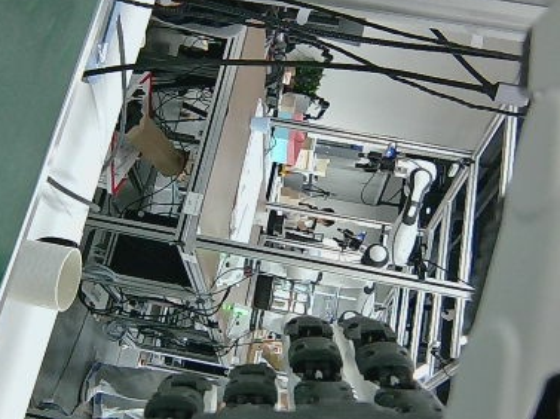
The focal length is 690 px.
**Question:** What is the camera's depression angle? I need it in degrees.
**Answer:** 2

